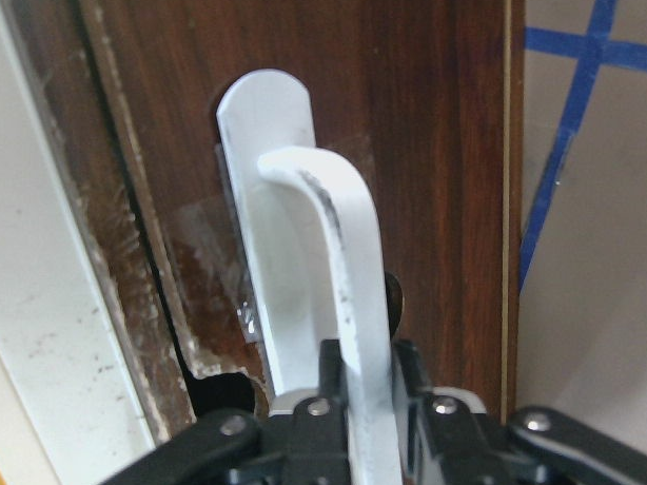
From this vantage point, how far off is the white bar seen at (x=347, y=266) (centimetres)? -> About 12 centimetres.
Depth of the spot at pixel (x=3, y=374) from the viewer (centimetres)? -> About 13 centimetres.
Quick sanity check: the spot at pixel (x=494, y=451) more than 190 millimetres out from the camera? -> No.
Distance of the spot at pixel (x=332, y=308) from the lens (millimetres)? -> About 152 millimetres.
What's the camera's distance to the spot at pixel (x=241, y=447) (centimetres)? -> About 10 centimetres.
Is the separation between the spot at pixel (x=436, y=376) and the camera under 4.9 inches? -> No.
